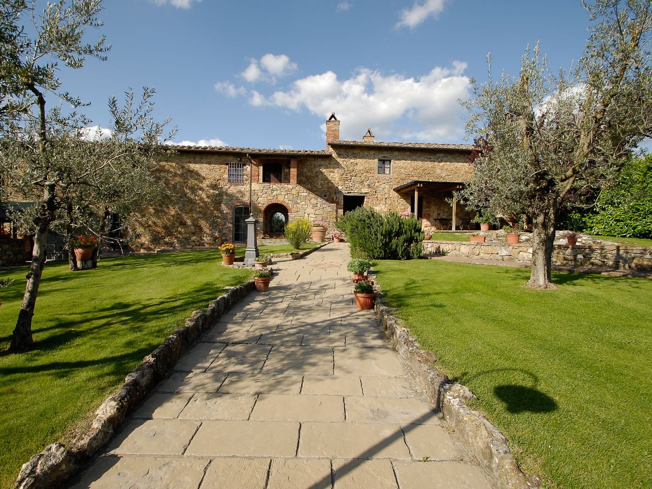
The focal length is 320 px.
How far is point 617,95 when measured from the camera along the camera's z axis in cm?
546

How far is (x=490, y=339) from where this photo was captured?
3.90 metres

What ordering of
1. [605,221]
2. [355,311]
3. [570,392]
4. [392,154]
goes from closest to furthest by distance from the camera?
[570,392]
[355,311]
[605,221]
[392,154]

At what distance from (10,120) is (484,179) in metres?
7.26

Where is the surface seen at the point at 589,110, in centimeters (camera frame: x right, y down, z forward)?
(462, -235, 569)

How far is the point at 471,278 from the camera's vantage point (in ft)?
23.6

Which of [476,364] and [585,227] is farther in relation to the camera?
[585,227]

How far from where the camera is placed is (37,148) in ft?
11.9

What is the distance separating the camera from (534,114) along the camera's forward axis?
610cm

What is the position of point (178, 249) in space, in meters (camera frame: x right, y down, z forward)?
(-7.24, 0.22, 15.88)

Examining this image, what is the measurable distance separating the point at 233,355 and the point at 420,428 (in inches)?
89.0

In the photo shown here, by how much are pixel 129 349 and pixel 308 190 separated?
15.0 metres

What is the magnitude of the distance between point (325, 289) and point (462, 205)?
14112 millimetres

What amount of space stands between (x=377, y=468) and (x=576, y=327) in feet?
12.3

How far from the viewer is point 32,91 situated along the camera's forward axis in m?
3.51

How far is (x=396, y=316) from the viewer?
4.77 m

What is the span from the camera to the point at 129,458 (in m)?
2.18

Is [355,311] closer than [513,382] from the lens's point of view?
No

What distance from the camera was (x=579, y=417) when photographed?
2405 millimetres

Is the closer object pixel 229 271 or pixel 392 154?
pixel 229 271

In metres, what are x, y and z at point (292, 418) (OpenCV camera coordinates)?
(-0.27, 1.40, 2.61)

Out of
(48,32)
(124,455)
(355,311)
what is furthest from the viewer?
(355,311)

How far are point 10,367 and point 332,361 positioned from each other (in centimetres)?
327
